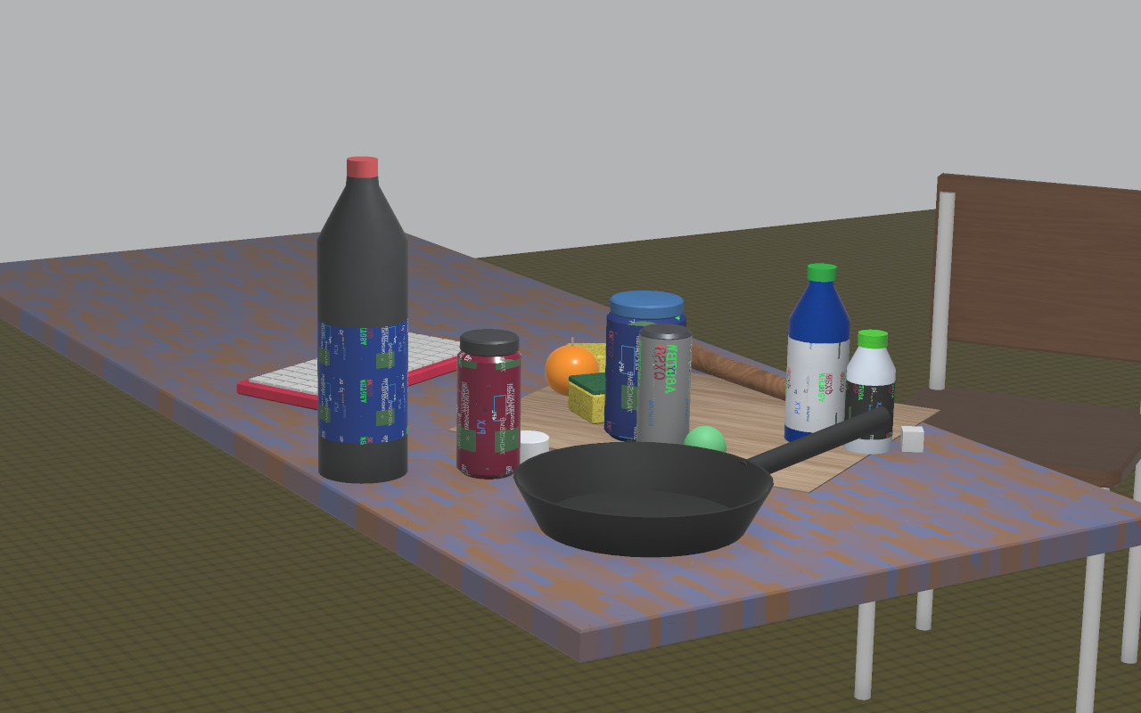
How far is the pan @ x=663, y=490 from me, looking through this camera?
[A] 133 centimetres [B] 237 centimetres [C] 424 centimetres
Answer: B
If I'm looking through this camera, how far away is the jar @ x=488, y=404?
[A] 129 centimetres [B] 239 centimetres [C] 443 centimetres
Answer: B
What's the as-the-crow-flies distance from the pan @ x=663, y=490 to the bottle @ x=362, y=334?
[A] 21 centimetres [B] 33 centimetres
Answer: B
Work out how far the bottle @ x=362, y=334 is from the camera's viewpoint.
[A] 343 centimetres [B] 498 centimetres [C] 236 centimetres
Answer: C
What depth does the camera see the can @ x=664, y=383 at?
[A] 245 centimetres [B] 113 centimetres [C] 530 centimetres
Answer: A
